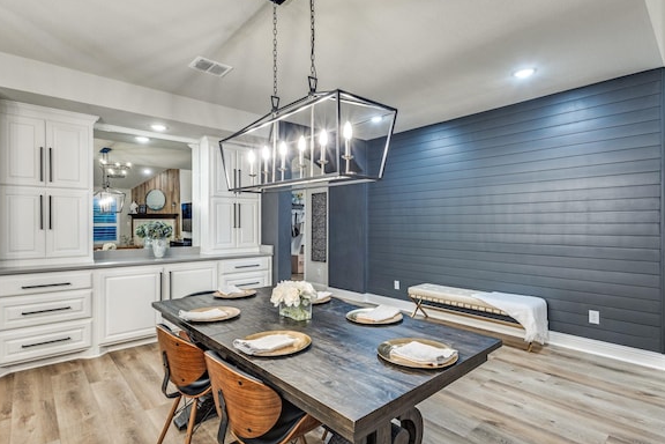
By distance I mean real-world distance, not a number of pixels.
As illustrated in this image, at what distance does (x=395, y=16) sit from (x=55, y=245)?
366cm

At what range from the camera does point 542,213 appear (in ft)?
12.4

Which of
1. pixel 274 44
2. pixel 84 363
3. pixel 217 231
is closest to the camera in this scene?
pixel 274 44

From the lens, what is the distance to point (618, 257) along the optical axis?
3.27 metres

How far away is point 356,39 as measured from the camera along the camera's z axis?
8.96ft

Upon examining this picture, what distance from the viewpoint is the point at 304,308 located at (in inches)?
84.4

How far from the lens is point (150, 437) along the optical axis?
2.18 meters

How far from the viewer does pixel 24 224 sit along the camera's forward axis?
3.30m

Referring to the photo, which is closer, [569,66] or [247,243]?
[569,66]

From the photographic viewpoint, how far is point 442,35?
2.65 meters

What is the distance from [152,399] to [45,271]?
65.0 inches

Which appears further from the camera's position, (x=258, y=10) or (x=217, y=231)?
(x=217, y=231)

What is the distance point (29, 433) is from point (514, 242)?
453cm

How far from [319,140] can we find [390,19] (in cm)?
110

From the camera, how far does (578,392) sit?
2684mm

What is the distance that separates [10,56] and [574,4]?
426cm

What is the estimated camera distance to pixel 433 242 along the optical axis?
482 cm

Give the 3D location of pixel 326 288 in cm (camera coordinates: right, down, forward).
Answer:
(-11, 124, 652)

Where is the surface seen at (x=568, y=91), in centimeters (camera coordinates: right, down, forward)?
(244, -134, 361)

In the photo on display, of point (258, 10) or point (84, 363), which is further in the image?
point (84, 363)

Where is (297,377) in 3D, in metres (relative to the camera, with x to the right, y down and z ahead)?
(-0.14, 0.62, 1.38)

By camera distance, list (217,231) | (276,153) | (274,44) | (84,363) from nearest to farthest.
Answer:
(276,153), (274,44), (84,363), (217,231)

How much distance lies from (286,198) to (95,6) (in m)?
2.92
